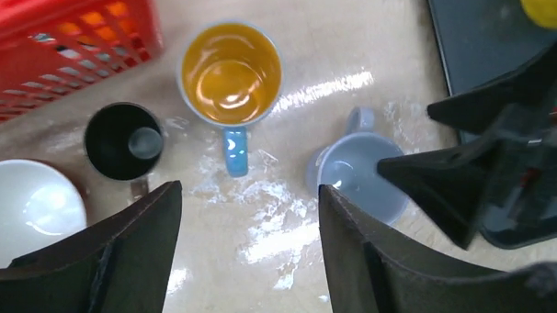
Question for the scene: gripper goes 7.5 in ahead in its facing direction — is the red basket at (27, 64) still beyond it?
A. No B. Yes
A. No
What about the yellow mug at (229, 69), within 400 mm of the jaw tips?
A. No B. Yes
B. Yes
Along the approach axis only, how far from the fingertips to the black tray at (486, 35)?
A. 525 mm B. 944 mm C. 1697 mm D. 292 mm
D. 292 mm
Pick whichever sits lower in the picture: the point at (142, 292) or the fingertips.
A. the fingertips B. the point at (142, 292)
B. the point at (142, 292)
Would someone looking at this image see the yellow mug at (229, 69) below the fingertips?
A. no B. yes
A. no
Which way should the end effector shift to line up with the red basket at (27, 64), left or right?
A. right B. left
B. left
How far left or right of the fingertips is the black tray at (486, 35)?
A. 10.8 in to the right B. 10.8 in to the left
A. 10.8 in to the right
